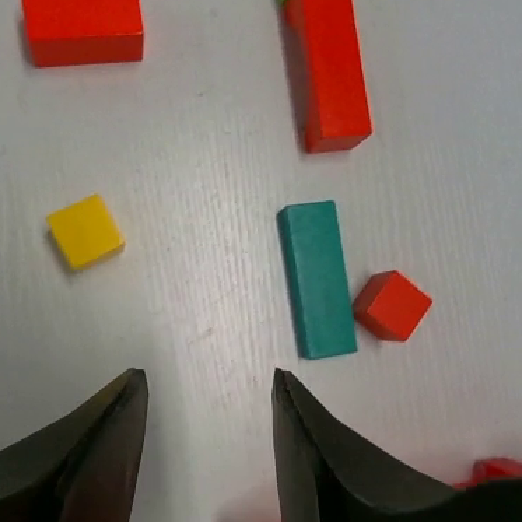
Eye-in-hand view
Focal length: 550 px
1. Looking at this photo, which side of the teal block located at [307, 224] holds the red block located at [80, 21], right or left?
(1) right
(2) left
2
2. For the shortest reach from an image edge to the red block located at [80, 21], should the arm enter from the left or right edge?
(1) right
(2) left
2
